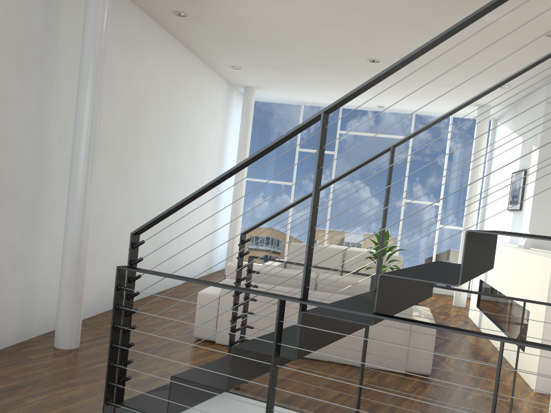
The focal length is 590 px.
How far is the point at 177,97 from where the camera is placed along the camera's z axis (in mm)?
5740

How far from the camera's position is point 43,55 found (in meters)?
3.51

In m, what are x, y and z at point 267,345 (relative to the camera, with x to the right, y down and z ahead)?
(-0.03, 0.50, 2.12)

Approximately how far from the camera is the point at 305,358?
3897mm

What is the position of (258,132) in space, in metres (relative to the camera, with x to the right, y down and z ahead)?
(-0.25, -1.06, 8.56)

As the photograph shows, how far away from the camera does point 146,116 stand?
5050 millimetres

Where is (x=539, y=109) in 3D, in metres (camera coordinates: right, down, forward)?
(2.54, -0.93, 5.75)

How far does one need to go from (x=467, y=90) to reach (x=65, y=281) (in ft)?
15.3

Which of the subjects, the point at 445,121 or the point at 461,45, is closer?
the point at 461,45

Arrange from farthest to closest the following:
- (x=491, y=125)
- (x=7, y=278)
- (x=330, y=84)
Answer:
(x=491, y=125)
(x=330, y=84)
(x=7, y=278)

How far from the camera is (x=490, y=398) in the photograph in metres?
3.45

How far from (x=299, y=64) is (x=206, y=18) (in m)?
1.46

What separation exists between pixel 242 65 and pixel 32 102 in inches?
126

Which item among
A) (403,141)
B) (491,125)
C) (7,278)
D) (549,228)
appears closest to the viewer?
(403,141)

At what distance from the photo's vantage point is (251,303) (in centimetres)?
397

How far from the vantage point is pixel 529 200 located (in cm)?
571

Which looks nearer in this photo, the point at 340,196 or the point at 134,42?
the point at 134,42

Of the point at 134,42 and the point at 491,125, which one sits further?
the point at 491,125

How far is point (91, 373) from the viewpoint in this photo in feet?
10.2

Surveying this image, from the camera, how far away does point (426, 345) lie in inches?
148

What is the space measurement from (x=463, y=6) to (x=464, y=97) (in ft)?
9.69

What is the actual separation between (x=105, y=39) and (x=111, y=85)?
88 centimetres

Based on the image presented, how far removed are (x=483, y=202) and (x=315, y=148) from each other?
7.86 feet
